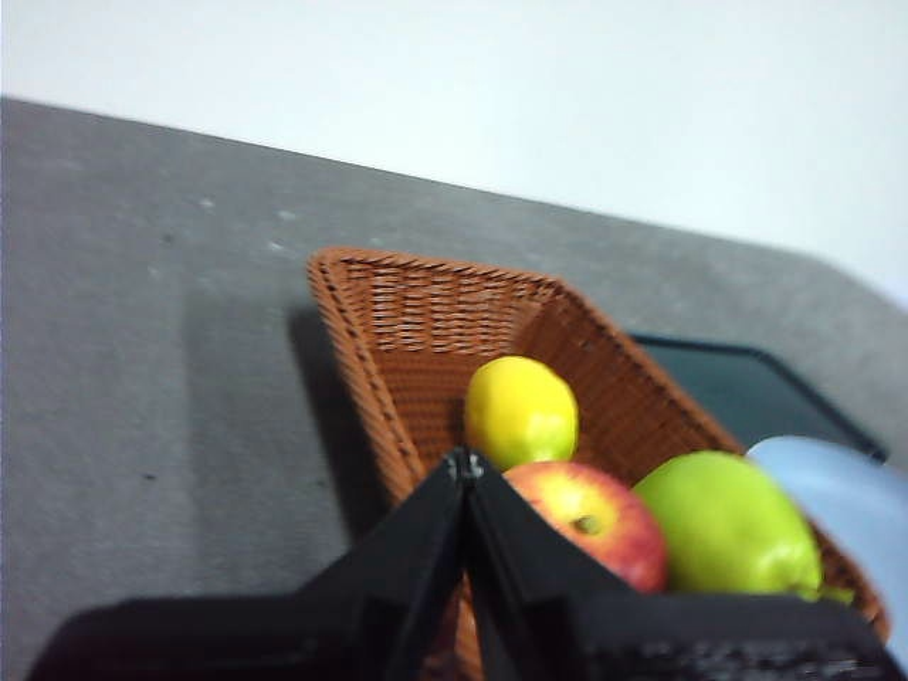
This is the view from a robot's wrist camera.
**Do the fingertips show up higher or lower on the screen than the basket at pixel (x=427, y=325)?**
Lower.

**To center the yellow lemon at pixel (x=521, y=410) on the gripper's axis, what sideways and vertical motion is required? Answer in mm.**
Right by 26 mm, then down by 63 mm.

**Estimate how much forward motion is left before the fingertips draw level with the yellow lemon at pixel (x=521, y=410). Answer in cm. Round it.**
15 cm.

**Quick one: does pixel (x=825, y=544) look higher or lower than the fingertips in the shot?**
Lower.

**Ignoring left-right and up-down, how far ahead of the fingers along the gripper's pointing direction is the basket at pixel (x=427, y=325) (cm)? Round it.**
28 cm.

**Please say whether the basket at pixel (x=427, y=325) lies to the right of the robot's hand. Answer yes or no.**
No.

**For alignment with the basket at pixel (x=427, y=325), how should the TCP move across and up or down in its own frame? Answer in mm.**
Left by 24 mm, then down by 65 mm.

